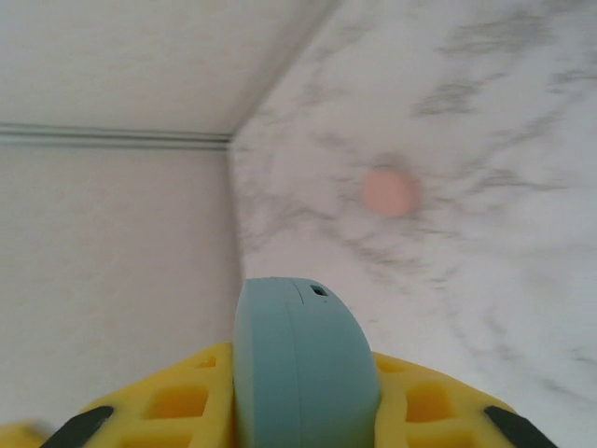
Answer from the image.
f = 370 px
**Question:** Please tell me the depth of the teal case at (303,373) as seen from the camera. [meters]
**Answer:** 0.064

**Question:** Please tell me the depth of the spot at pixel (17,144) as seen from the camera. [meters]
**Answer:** 0.700

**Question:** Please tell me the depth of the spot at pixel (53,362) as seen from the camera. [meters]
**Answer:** 0.672

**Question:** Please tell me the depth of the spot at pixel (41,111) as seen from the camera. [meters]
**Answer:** 0.642

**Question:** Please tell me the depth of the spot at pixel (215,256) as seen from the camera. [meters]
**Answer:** 0.845

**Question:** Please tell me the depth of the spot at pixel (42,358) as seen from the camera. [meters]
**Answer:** 0.666

